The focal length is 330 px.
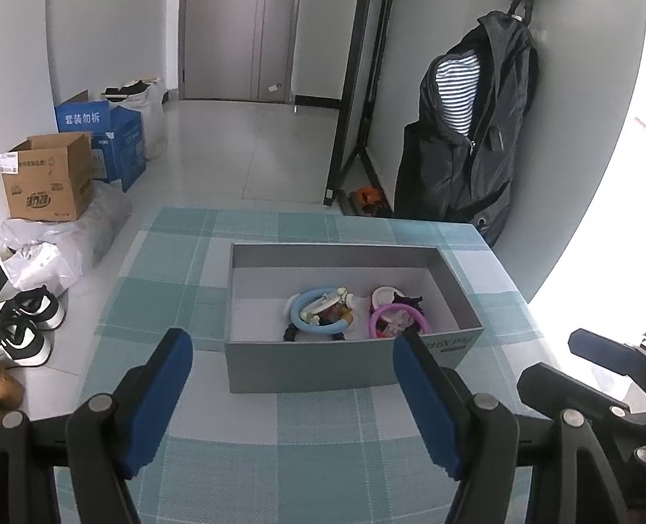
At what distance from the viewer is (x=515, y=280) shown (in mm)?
512

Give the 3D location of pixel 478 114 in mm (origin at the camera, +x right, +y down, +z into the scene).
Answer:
(251, -229, 449)

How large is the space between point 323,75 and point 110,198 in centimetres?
185.5

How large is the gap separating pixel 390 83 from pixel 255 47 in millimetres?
1349

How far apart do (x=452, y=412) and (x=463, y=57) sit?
51.5cm

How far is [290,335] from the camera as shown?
26.0 cm

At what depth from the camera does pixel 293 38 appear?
76.75 inches

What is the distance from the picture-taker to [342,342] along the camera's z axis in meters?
0.20

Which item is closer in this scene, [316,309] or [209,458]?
[209,458]

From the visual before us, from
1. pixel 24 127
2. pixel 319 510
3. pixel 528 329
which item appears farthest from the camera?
pixel 24 127

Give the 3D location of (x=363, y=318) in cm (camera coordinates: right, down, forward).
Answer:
(3.7, 5.1, 29.4)

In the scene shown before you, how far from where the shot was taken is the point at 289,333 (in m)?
0.26

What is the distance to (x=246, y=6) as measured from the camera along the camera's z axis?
1.76 metres

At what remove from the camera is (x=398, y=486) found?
0.600 ft

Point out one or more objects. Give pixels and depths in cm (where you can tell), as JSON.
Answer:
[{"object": "light blue ring bracelet", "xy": [317, 314]}, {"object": "pink ring bracelet", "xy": [398, 318]}, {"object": "teal-and-white checked bench", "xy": [317, 468], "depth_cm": 18.8}, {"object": "blue carton", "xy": [104, 143], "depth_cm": 95.2}]

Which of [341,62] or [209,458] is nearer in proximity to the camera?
[209,458]

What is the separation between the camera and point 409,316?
286 mm

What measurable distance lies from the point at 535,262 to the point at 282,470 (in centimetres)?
48.3
